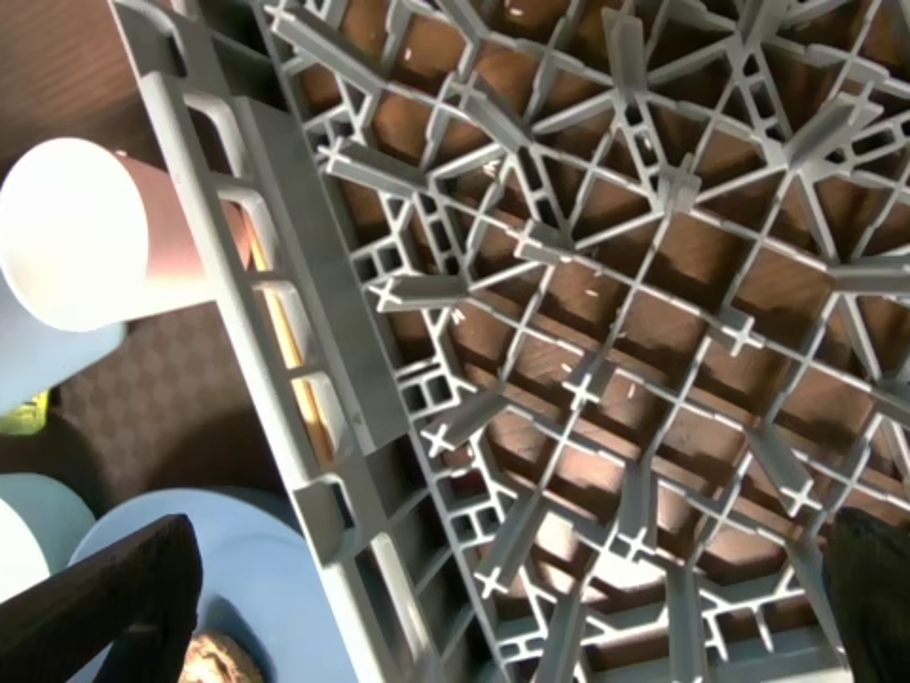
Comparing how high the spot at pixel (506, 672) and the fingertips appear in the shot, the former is lower.
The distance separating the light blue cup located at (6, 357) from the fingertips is 276mm.
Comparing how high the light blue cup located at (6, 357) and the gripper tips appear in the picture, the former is higher.
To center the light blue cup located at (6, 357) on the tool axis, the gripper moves 219mm left and 46mm down.
